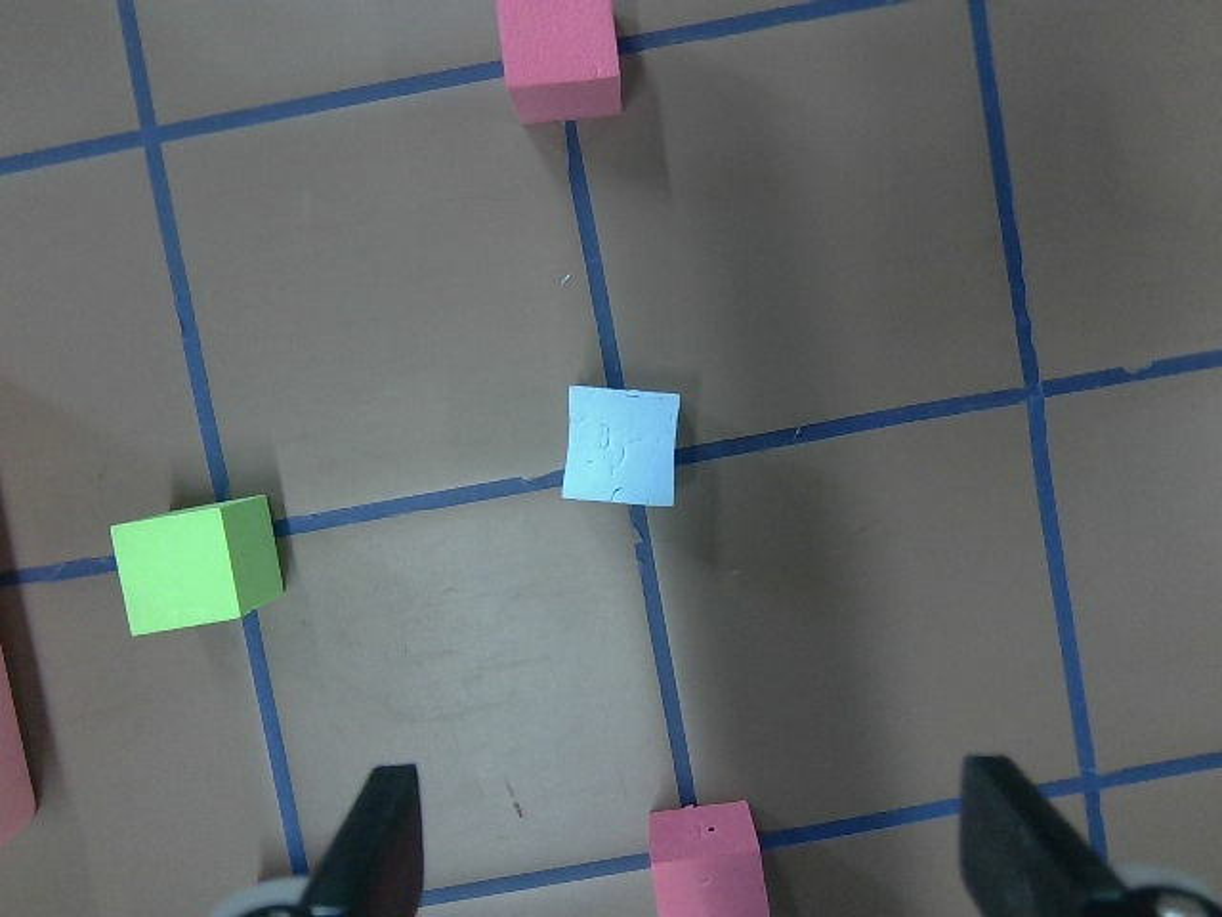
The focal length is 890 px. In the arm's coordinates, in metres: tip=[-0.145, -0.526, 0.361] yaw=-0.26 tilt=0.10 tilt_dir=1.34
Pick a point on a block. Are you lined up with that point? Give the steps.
Block: at (201, 564)
Where the gripper would land: (644, 549)
Error right in the image: about -0.237 m
Error up in the image: about 0.003 m
Image right, in the arm's axes = (cos(yaw), sin(yaw)) = (cos(-0.26), sin(-0.26)) = (0.966, -0.257)
Image up, in the arm's axes = (-sin(yaw), cos(yaw)) = (0.257, 0.966)
Move = error right * image right + error up * image up = -0.237 * (0.966, -0.257) + 0.003 * (0.257, 0.966) = (-0.228, 0.064) m
Target = tip + move = (-0.145, -0.526) + (-0.228, 0.064) = (-0.373, -0.462) m
Distance to move = sqrt((-0.228)^2 + 0.064^2) = 0.237 m
Lined up (within 0.02 m)? 0.237 >= 0.02, so no
